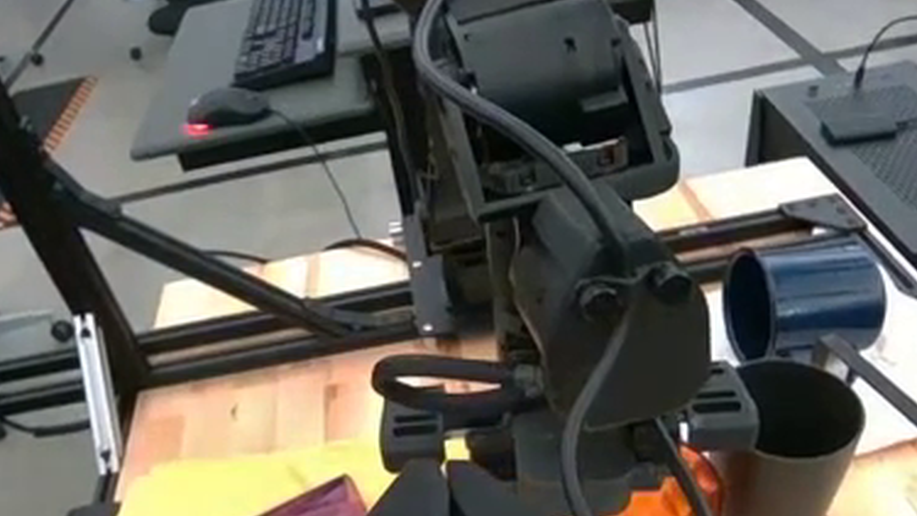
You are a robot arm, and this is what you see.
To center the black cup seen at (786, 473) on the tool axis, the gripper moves 8.1 in right and 5.9 in down.
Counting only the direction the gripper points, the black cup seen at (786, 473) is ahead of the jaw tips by 10.8 in.
